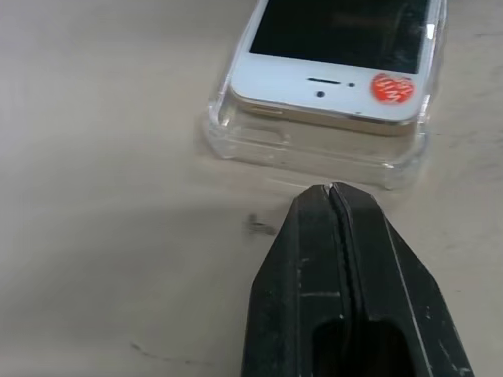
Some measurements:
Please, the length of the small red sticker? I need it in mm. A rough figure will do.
11
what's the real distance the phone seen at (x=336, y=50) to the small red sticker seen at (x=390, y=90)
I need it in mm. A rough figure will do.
21
